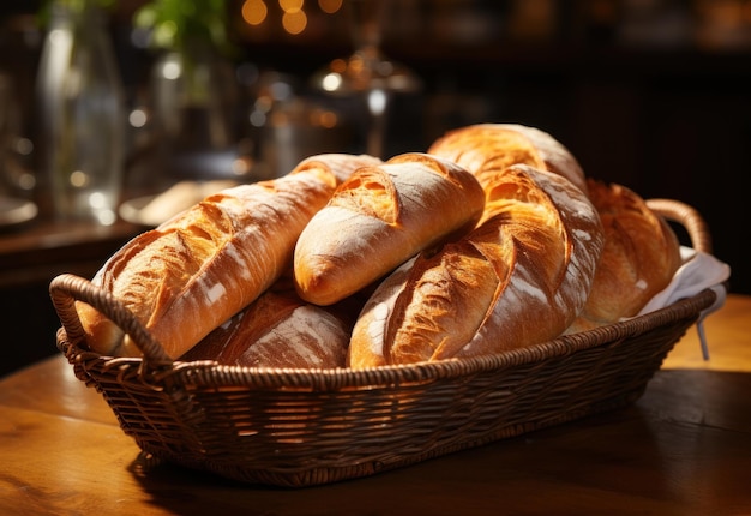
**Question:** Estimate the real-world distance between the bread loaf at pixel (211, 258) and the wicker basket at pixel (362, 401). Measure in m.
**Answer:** 0.174

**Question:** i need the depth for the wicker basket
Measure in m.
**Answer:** 1.175

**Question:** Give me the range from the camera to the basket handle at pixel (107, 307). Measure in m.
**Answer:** 1.138

